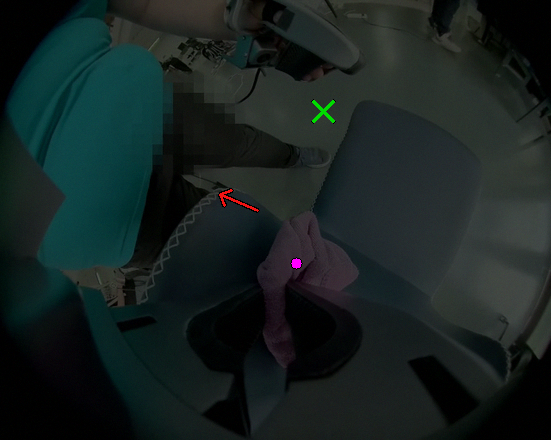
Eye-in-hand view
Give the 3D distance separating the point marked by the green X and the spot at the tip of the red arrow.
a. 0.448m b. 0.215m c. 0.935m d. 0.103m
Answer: c. 0.935m
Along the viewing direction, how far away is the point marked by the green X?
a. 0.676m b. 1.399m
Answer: a. 0.676m
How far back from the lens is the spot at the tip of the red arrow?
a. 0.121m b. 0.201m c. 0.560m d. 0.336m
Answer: a. 0.121m
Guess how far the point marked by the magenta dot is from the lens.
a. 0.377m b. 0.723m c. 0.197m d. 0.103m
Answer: d. 0.103m
